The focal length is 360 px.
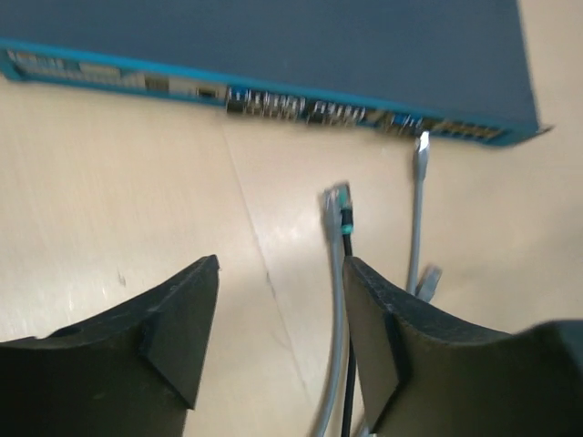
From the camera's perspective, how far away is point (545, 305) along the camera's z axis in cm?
35.2

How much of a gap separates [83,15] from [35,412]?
0.260 m

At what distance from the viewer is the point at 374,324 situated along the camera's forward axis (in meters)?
0.091

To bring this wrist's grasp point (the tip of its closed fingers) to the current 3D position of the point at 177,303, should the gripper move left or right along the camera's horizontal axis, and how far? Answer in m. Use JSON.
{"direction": "left", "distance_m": 0.026}

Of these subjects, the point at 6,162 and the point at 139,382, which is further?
the point at 6,162

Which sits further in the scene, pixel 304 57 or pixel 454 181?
pixel 454 181

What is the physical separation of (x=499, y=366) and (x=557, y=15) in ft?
1.929

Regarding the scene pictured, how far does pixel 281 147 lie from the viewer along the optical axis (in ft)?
0.984

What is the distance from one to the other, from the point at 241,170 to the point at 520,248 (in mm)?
289

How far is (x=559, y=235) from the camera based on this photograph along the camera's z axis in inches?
14.86

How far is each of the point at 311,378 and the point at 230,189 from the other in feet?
0.518

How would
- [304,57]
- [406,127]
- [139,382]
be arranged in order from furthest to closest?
[406,127], [304,57], [139,382]

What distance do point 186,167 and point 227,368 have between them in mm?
151

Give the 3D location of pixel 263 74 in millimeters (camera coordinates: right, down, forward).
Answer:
(-22, -109, 259)

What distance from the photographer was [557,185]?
1.284ft

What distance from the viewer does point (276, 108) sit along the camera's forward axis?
0.913 feet

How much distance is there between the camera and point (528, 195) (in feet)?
1.233

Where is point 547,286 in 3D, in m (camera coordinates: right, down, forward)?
(0.258, 0.064, 0.359)

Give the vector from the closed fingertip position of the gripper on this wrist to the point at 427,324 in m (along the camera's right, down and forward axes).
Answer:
(0.034, 0.005, -0.074)

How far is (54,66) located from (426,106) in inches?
10.88

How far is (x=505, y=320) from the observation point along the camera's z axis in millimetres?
334

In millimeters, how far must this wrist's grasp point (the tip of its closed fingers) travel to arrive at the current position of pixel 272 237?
134

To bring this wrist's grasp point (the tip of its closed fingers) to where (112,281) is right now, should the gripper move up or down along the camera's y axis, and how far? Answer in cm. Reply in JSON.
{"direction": "down", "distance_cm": 2.4}

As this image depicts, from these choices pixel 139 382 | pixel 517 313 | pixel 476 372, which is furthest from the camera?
pixel 517 313

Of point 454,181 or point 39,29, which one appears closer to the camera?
point 39,29

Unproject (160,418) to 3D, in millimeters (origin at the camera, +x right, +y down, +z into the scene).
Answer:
(-32, 47, 86)

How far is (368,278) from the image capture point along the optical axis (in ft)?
0.369
